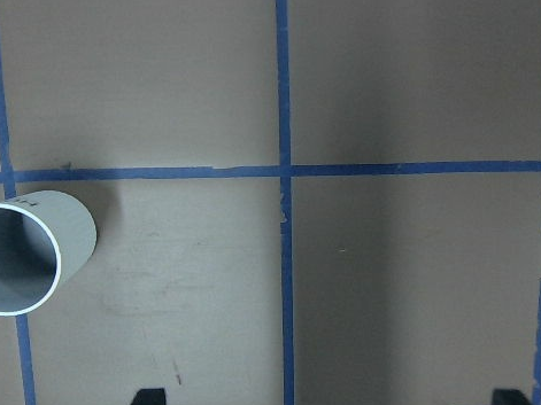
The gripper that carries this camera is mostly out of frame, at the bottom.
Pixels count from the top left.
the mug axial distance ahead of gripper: 30 cm
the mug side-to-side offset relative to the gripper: Left by 25 cm
